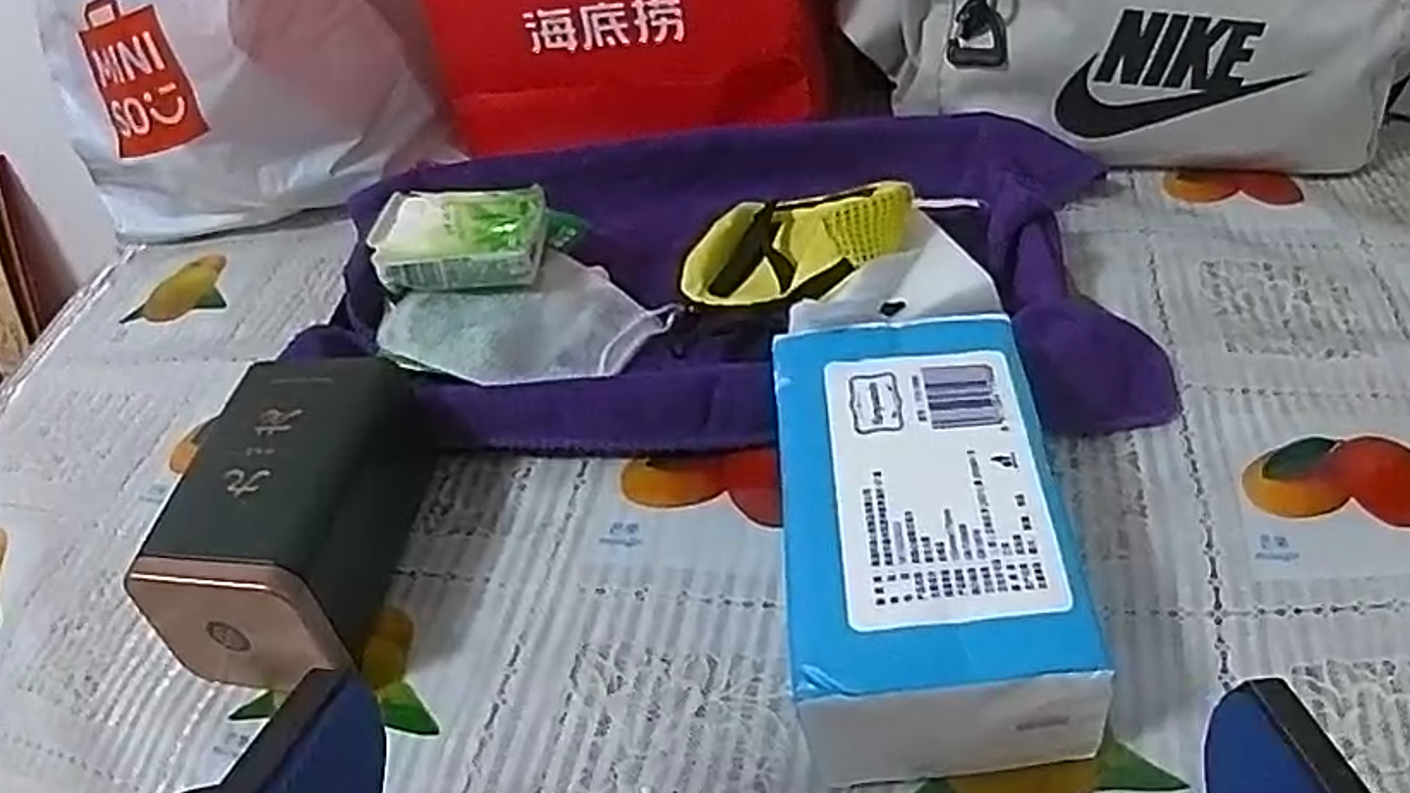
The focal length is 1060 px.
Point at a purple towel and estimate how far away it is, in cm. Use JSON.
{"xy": [1036, 236], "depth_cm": 46.5}
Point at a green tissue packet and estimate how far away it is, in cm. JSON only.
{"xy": [455, 234], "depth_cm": 45.7}
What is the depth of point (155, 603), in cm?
32.5
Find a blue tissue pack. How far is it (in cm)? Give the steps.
Position in the image: (933, 538)
Endpoints: (783, 566), (1073, 526)
Span in pixels = sqrt((1073 - 783)**2 + (566 - 526)**2) = 293 px
Actual span ~ 8.7 cm
Depth = focal length * actual span / span in pixels = 1060 * 8.7 / 293 = 31.5 cm
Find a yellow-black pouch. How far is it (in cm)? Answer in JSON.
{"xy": [797, 239], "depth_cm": 47.0}
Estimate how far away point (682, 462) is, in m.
0.423
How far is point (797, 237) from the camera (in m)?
0.473
